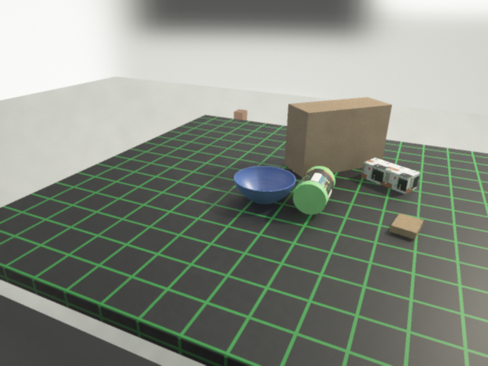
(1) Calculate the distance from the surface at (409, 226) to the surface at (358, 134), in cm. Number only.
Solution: 28.9
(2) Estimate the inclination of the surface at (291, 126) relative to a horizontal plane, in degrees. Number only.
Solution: 90
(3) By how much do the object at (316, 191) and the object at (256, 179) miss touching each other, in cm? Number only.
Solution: 0.7
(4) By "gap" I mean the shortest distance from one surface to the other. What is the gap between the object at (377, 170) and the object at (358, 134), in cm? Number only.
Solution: 3.2
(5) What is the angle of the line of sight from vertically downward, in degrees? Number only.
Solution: 65
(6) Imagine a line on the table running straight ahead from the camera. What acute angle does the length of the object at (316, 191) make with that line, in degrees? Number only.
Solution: 22
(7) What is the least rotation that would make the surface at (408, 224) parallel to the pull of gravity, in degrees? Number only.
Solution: 90
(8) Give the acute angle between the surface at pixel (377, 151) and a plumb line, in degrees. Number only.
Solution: 0
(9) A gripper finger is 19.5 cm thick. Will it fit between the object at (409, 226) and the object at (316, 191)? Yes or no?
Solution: No.
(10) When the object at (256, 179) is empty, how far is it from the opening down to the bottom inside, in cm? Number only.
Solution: 4.0
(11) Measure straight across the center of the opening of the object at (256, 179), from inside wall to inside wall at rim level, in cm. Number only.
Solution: 11.6
